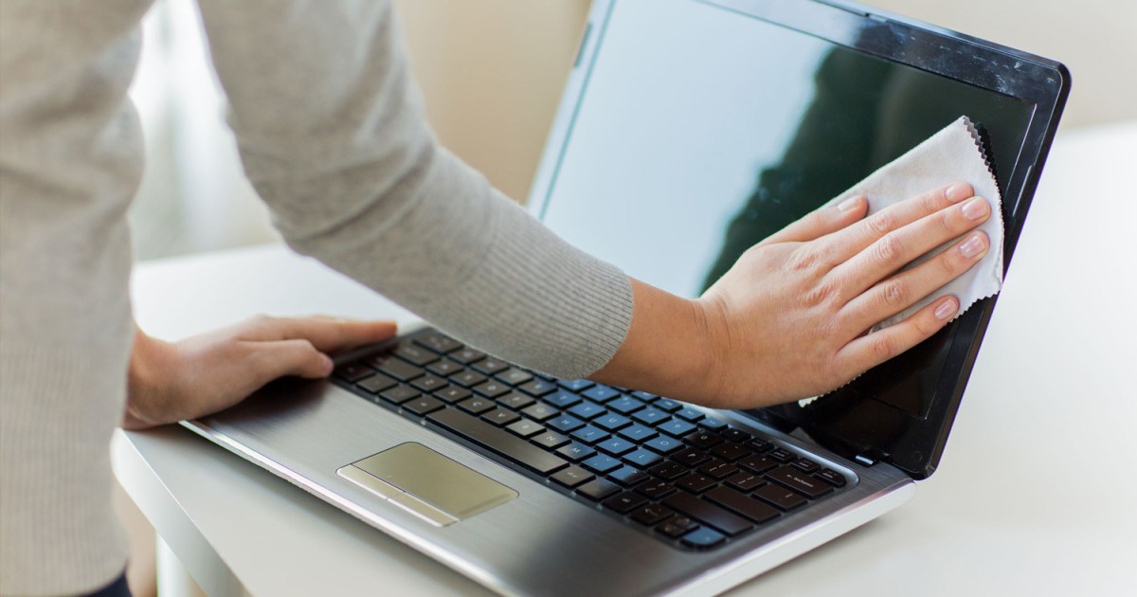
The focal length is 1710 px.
Measured from the camera, the point at (968,204) is 0.948 metres away.
Measured from the camera, the laptop touchpad seen at (426,483) is 0.922 metres away.
Measured from the camera, the laptop keyboard seen at (597,443) is 0.970 metres away.
Measured from the camera, the black keyboard key seen at (496,440) is 0.973 metres away.
Measured from the camera, the white cloth seen at (934,172) is 0.981 metres away.
Measured from the camera, the point at (802,248) is 1.017 metres away.
